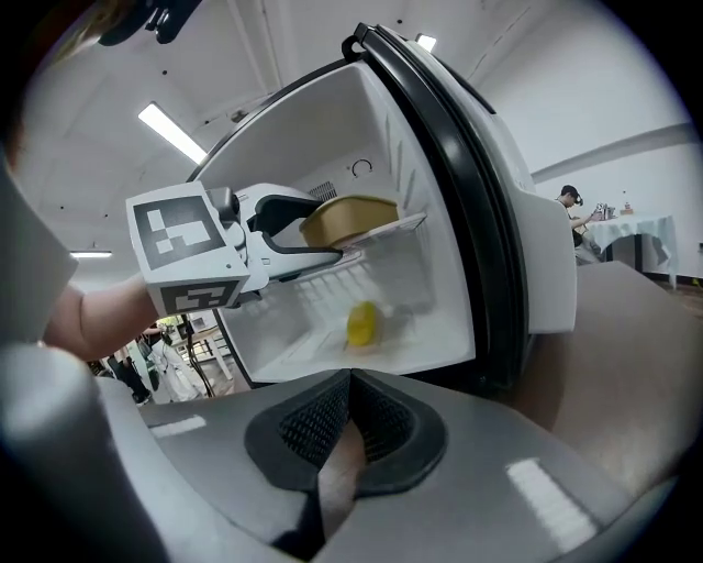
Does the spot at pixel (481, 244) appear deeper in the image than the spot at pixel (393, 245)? No.
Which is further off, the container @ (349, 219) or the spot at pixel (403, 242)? spot at pixel (403, 242)
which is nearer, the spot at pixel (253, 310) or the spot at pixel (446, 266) spot at pixel (446, 266)
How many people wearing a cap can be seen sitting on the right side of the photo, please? Just one person
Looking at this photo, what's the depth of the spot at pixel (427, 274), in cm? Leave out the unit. 30.2
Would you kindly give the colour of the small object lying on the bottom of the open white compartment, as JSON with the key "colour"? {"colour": "yellow"}
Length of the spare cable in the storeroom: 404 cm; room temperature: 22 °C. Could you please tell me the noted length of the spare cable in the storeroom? The spare cable in the storeroom is noted as 404 cm long.
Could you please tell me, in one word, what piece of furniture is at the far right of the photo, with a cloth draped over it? Table
